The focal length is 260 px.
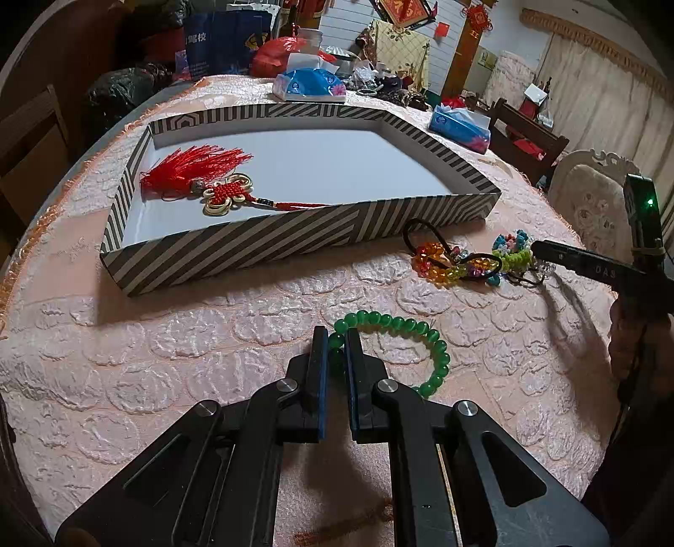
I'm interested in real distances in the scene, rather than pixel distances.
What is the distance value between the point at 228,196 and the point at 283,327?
111 mm

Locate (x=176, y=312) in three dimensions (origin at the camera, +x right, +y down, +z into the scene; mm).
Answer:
(-84, 20, 121)

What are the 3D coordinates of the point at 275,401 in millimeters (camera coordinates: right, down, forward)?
(-18, 39, 73)

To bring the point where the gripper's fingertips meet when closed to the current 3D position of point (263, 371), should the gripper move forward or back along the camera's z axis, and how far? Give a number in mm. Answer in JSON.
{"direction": "back", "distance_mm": 18}

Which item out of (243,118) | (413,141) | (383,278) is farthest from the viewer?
(413,141)

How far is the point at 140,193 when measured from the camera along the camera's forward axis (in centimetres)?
16.2

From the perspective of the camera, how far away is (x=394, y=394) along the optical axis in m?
0.07

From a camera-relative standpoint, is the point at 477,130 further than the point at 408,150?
Yes

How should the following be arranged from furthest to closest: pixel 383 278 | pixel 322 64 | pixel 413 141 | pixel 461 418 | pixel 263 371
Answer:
pixel 322 64 > pixel 413 141 > pixel 383 278 > pixel 263 371 > pixel 461 418

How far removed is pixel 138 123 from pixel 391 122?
16.56 inches

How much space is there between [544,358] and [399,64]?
10.495ft

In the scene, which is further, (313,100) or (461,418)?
(313,100)

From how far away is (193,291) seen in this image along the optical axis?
0.430ft

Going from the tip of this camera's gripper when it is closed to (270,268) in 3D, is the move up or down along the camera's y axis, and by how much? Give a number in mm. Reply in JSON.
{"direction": "up", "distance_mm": 39}

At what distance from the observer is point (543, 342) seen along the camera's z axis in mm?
152

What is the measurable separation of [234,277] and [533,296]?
0.24m

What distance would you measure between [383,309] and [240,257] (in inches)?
3.39

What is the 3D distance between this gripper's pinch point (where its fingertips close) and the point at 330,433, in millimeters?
47

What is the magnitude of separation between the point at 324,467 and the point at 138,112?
636 millimetres

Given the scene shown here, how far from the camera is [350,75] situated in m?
0.63

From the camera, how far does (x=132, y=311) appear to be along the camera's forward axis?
11.3cm

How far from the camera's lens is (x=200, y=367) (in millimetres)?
106

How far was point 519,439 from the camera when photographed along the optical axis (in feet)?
0.33

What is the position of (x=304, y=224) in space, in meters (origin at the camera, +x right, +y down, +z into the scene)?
(-0.016, -0.028, 0.138)

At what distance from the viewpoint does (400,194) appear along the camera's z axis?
0.768 ft

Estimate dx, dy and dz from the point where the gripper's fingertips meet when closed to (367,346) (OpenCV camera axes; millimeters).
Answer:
(18, 2, 1)

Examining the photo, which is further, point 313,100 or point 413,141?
point 313,100
